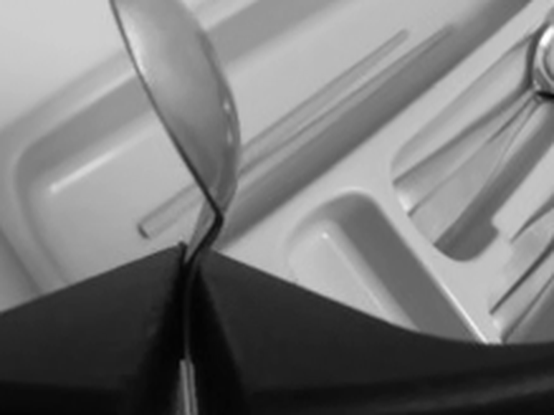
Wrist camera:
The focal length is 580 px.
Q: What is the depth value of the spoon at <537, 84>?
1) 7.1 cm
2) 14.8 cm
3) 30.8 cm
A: 3
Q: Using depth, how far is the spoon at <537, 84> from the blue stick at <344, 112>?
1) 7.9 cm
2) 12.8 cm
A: 2
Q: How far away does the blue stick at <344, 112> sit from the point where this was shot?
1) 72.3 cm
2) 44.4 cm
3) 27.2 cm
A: 3
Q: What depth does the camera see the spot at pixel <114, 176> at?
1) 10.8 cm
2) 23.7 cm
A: 2
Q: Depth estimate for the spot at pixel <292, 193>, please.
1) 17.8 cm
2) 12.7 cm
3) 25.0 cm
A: 3
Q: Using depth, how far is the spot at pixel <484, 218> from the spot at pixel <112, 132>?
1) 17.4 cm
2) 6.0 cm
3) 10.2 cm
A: 1
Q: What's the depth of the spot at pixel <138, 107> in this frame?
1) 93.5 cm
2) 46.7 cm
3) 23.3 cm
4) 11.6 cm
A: 3
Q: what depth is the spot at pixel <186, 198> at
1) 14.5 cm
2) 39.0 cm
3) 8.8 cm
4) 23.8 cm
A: 4
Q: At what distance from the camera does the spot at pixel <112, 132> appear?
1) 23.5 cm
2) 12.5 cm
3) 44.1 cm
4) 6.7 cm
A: 1
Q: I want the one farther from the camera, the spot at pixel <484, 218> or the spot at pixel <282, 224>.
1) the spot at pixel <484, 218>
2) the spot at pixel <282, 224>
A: 1
